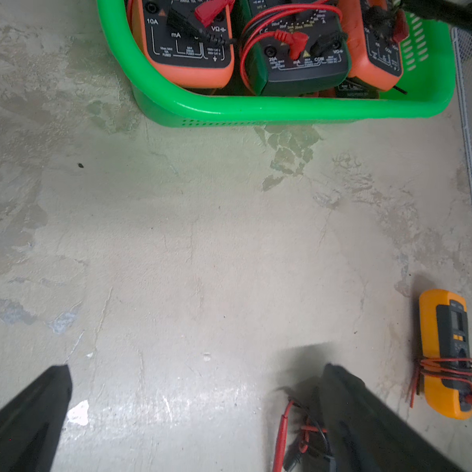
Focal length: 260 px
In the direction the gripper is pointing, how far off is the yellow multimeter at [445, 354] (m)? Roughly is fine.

0.16

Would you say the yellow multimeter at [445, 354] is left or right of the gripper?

right

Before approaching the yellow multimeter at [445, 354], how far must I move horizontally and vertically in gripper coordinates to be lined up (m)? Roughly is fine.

0.30 right, 0.18 down

